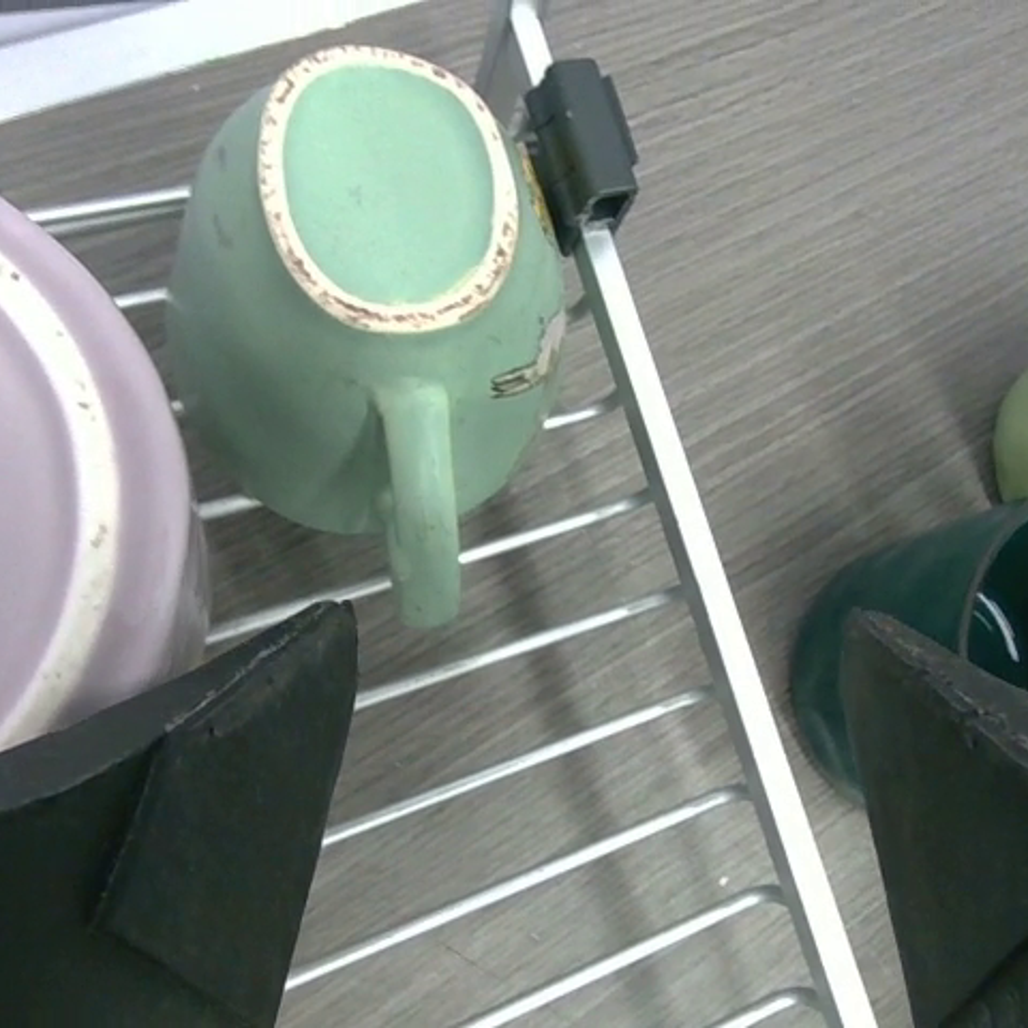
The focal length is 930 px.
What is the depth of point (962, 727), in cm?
9.9
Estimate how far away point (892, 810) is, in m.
0.125
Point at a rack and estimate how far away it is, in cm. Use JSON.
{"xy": [515, 63], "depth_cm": 20.8}
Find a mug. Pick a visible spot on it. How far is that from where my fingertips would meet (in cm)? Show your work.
Where the fingertips would meet: at (596, 631), depth ≈ 14.9 cm
Mug: at (363, 315), depth ≈ 14.4 cm
Ahead = object depth − fingertip depth = 14.4 − 14.9 = -0.5 cm
Right of the fingertips ≈ -3.6 cm
Down from the fingertips ≈ -5.0 cm
Straight-line distance = √(ahead² + right² + down²) = √((-0.5)² + (-3.6)² + (-5.0)²) = 6.2 cm
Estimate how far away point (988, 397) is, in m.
0.309
